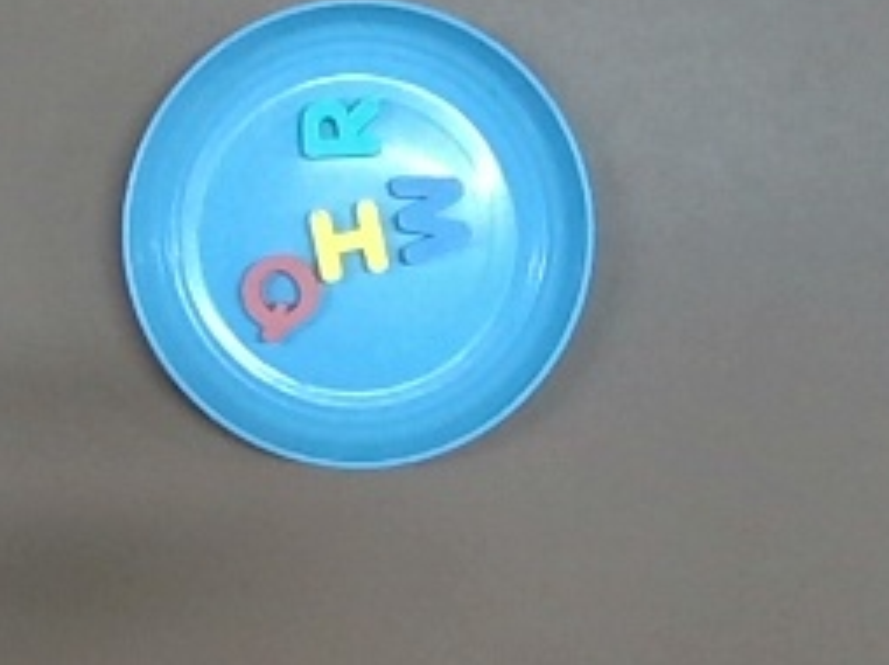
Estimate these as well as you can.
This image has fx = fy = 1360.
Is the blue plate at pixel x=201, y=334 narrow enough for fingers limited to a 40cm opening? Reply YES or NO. YES
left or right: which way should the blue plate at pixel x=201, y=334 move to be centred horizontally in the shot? right
